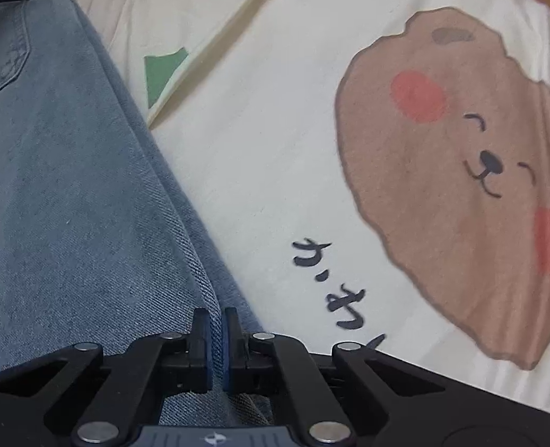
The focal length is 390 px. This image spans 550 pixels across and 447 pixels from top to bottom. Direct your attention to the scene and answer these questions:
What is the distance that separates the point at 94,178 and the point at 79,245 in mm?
40

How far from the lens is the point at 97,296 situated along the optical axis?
0.18m

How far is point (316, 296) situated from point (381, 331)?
3.4 cm

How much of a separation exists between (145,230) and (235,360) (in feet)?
0.37

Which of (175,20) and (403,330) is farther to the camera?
(175,20)

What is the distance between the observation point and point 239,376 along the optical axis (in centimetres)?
9.2

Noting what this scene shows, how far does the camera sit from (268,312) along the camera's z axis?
0.18 metres

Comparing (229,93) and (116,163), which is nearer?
(116,163)

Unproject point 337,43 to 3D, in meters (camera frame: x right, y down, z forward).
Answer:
(0.045, -0.120, 0.245)

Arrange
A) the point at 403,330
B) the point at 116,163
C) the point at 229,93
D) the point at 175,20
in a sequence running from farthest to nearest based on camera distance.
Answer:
the point at 175,20
the point at 229,93
the point at 116,163
the point at 403,330

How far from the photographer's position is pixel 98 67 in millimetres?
229

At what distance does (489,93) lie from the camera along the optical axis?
0.708ft

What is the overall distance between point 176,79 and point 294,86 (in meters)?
0.08

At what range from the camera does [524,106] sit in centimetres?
20.9

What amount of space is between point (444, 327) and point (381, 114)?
4.80 inches

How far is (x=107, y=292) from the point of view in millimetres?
178

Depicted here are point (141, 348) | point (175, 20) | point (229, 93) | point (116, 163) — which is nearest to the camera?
point (141, 348)

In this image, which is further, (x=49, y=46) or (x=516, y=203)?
(x=49, y=46)

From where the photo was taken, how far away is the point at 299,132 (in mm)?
217

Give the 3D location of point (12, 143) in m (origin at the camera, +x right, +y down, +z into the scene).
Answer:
(-0.181, -0.057, 0.226)

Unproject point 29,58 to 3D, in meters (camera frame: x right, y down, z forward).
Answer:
(-0.188, -0.133, 0.246)

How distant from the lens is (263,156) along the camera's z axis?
213 millimetres

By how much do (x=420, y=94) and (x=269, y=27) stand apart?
0.12 metres
